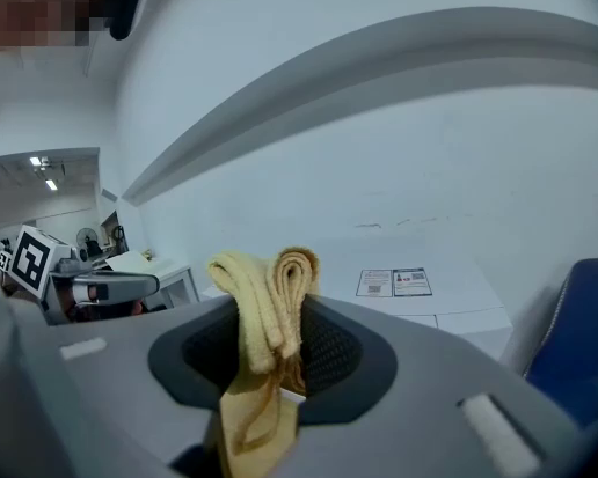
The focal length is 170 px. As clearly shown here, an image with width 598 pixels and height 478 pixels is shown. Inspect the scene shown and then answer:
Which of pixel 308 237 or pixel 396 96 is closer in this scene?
pixel 396 96

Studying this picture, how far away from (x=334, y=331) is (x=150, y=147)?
1305 millimetres

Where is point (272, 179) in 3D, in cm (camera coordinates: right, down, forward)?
(-9.9, -22.9, 64.4)

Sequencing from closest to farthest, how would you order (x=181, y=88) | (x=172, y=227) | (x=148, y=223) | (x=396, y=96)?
(x=396, y=96), (x=181, y=88), (x=172, y=227), (x=148, y=223)

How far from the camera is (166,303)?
160.4 cm

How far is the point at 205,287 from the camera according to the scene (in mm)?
1099

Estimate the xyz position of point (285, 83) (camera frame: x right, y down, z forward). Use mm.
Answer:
(-31, -522, 453)

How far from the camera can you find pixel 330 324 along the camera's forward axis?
0.277ft

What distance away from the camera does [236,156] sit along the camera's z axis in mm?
682

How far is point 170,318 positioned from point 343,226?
0.564 m

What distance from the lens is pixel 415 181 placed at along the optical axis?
0.452 m

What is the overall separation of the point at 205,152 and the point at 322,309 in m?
0.962

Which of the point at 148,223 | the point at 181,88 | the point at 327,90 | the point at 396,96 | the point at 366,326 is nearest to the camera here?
the point at 366,326

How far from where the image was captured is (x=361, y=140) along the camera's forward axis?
47.6 cm

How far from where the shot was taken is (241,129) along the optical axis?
62.9 centimetres

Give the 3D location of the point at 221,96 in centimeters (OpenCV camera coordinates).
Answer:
(-26.5, -50.4, 45.8)

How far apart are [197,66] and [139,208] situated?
5.534 feet

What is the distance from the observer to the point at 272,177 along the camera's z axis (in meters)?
0.641

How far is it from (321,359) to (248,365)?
4.2cm

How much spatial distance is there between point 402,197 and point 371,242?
0.170 meters

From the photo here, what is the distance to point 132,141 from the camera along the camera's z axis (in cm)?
89.5

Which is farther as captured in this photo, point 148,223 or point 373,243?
point 148,223

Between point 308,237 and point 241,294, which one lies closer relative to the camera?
point 241,294
